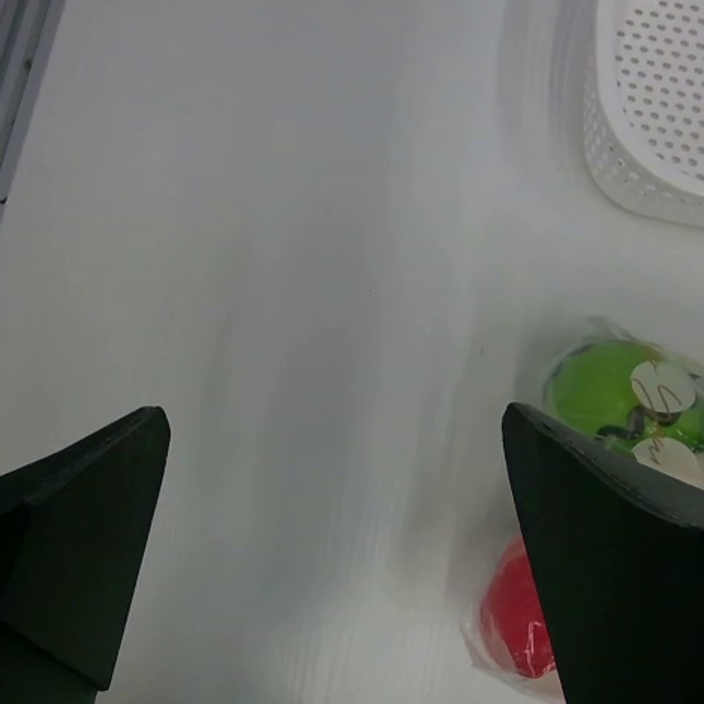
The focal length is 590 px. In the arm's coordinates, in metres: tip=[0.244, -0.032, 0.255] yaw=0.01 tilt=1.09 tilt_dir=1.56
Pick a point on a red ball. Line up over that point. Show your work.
Red ball: pixel (513, 628)
Going straight down, the gripper lands at: (328, 456)
Offset right in the image: about 0.088 m
Offset up in the image: about -0.086 m
Image right, in the arm's axes = (cos(yaw), sin(yaw)) = (cos(0.01), sin(0.01)) = (1.000, 0.010)
Image up, in the arm's axes = (-sin(yaw), cos(yaw)) = (-0.010, 1.000)
Move = offset right * image right + offset up * image up = 0.088 * (1.000, 0.010) + (-0.086) * (-0.010, 1.000) = (0.089, -0.085) m
Target = tip + move = (0.244, -0.032) + (0.089, -0.085) = (0.333, -0.117) m
Length of the move = sqrt(0.089^2 + (-0.085)^2) = 0.123 m
Already lined up (within 0.02 m)? 0.123 >= 0.02, so no
